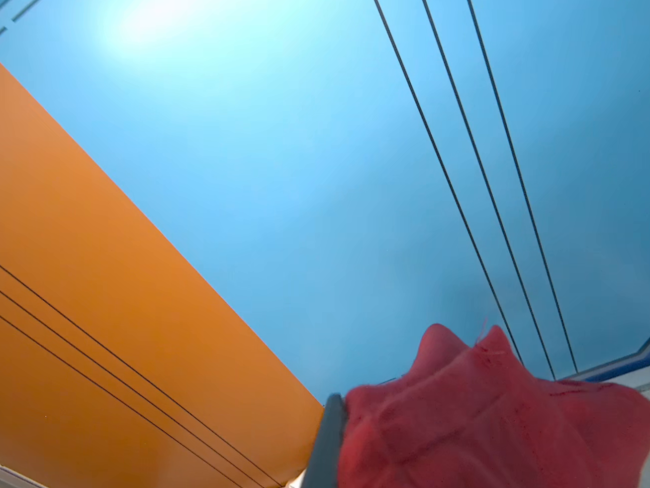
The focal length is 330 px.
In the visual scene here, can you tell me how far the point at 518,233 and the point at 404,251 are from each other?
0.14m

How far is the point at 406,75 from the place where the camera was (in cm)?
31.3

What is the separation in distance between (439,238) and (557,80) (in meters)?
0.20

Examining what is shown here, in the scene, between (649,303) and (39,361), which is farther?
(39,361)

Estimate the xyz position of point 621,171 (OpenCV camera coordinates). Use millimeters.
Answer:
(337, -77, 348)

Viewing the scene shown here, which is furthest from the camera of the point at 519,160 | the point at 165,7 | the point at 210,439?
the point at 210,439

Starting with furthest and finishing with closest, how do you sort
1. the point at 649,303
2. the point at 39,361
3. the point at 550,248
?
the point at 39,361 > the point at 649,303 > the point at 550,248

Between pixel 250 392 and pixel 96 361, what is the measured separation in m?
0.23

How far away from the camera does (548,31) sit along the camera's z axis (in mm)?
285

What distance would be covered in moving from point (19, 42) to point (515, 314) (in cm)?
62.8

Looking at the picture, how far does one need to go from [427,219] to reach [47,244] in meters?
0.46

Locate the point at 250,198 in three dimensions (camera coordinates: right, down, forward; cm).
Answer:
(-8.3, -5.0, 38.9)

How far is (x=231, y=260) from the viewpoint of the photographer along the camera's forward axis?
0.44 meters

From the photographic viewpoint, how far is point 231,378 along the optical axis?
0.56m

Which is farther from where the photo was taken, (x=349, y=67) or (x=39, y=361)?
(x=39, y=361)

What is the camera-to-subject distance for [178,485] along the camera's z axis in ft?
2.43

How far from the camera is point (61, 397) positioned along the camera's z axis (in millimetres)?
597

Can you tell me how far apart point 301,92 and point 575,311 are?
46.5cm

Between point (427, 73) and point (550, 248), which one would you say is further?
point (550, 248)

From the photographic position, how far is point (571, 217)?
382 millimetres

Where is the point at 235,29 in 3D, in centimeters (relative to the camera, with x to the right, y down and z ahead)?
(-8.0, -18.3, 30.0)

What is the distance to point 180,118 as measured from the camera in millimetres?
345

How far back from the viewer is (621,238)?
1.288 feet
